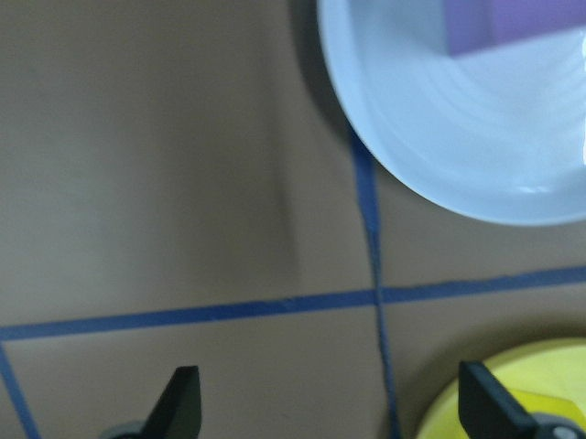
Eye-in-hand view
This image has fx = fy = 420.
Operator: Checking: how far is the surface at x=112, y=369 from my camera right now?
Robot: Maybe 275 mm.
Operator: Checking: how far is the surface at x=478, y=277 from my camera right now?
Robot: Maybe 244 mm.
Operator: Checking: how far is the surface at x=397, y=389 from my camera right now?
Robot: Maybe 270 mm.
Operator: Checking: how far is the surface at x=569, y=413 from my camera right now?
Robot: Maybe 256 mm.
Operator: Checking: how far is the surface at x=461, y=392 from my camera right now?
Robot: Maybe 143 mm.
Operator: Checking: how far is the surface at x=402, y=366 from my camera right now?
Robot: Maybe 265 mm.
